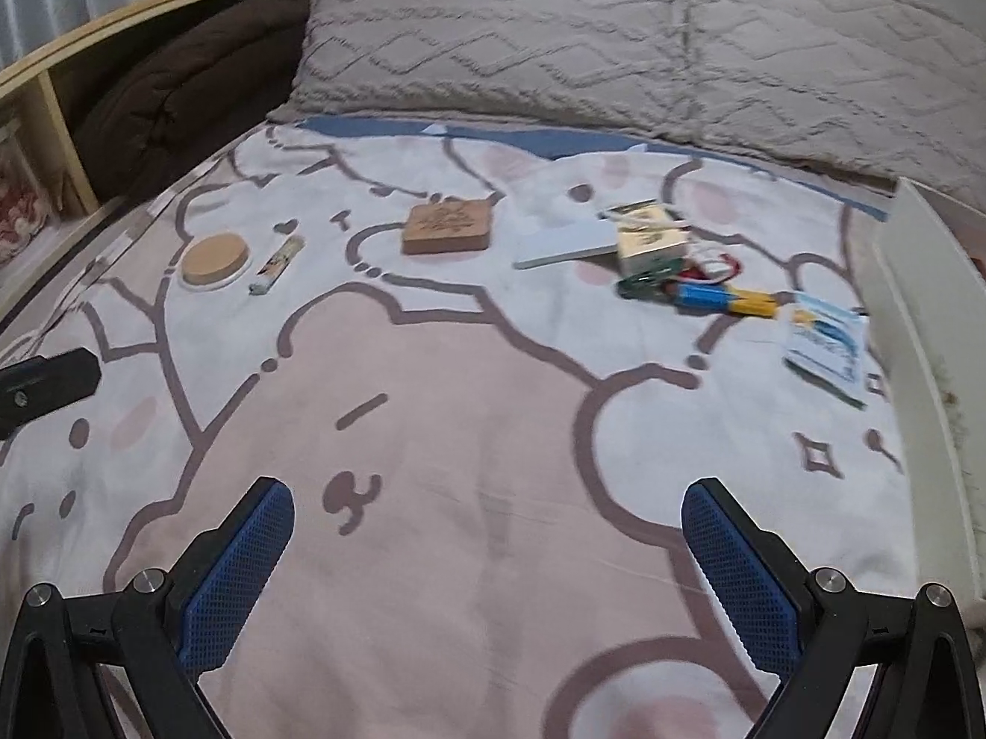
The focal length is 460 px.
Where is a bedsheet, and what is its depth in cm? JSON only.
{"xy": [487, 612], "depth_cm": 17.6}
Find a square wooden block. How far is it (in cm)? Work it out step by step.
Pixel: (450, 225)
Opposite edges: (404, 229), (490, 223)
Size in the image = sqrt((490 - 404)**2 + (229 - 223)**2) = 86 px
True size ~ 7.5 cm
Distance from the camera = focal length * true size / size in the image = 460 * 7.5 / 86 = 40.1 cm
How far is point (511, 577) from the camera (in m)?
0.187
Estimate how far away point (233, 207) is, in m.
0.447
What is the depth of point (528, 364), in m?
0.276
